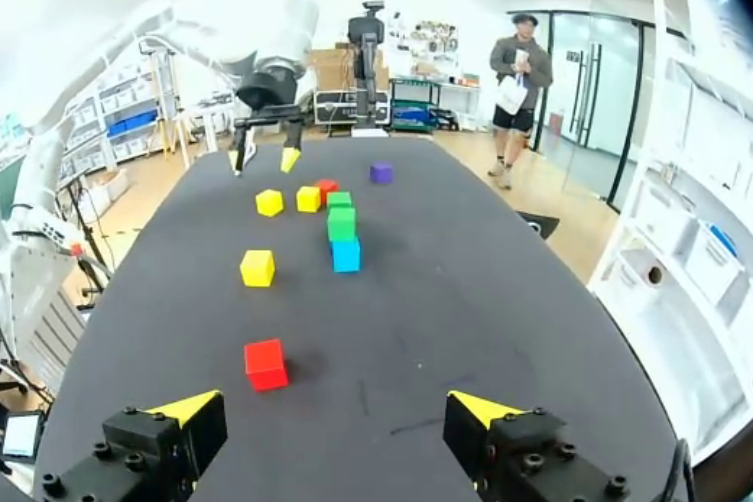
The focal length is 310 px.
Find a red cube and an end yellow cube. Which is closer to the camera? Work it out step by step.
Red cube: at (265, 363), depth ~ 23.2 cm
End yellow cube: at (257, 266), depth ~ 32.4 cm
Compare the depths: 23.2 < 32.4
Closer to the camera: red cube
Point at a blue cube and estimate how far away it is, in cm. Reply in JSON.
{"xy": [347, 256], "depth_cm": 34.9}
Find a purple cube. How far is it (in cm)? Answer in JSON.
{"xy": [380, 172], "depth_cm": 54.1}
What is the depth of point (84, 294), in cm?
141.1
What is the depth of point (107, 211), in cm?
234.4
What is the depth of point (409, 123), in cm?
378.5
